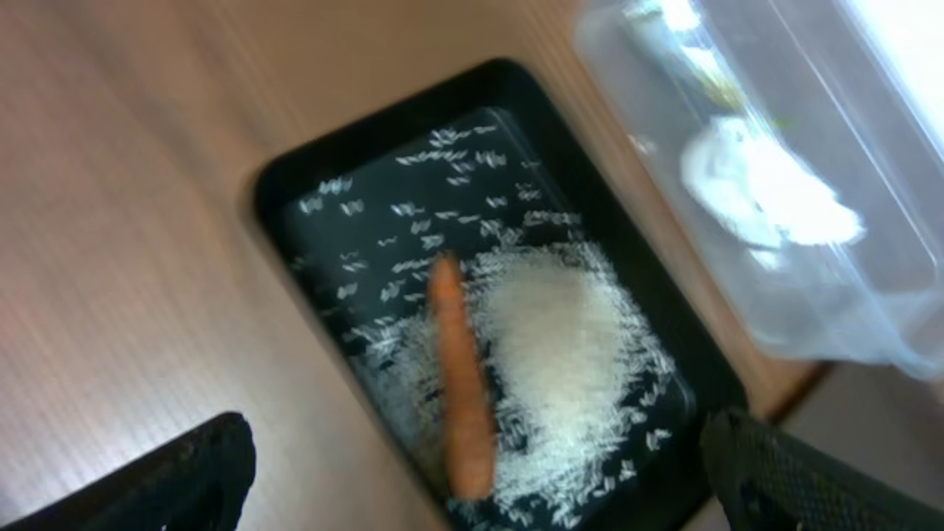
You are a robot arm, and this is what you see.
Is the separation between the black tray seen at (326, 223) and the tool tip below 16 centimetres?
No.

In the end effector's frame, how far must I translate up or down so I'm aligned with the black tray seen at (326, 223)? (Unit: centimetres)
Down: 2.5 centimetres.

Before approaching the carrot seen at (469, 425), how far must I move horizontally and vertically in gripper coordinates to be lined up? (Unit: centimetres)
Left: 0.2 centimetres, down: 10.8 centimetres.

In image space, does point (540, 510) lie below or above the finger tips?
Below.

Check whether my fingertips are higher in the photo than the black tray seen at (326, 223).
No.

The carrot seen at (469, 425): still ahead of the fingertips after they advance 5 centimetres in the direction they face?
Yes.

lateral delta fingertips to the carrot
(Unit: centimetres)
Left: 0.2 centimetres.

